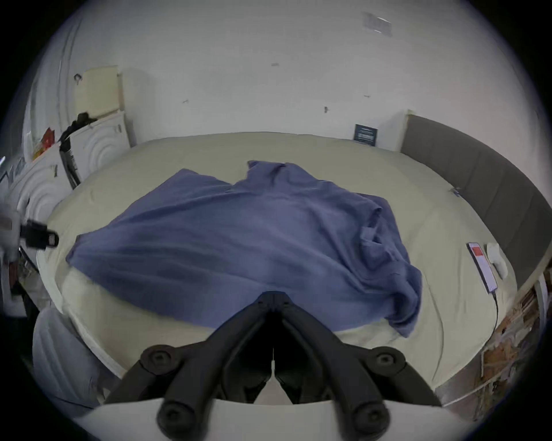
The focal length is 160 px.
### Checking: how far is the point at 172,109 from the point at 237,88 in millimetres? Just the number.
532

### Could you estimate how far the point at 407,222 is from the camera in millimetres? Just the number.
291

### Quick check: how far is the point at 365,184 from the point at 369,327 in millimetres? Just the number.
369

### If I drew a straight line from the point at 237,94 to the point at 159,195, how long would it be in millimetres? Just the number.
937

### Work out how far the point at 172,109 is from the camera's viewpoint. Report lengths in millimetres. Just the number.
873

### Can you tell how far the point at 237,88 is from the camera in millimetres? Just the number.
805

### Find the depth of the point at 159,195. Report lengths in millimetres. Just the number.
292

